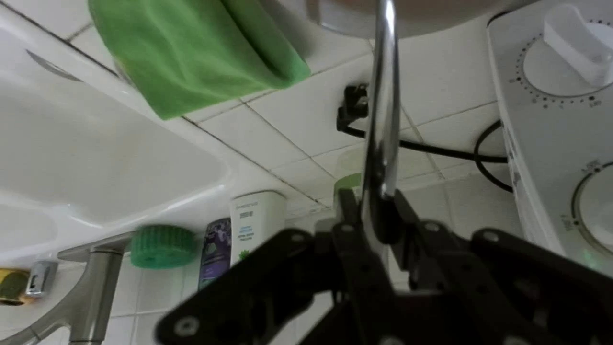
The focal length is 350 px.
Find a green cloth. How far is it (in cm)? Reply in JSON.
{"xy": [203, 51], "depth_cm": 20.1}
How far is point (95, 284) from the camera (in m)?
0.60
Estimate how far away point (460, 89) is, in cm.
28.5
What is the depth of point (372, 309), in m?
0.08
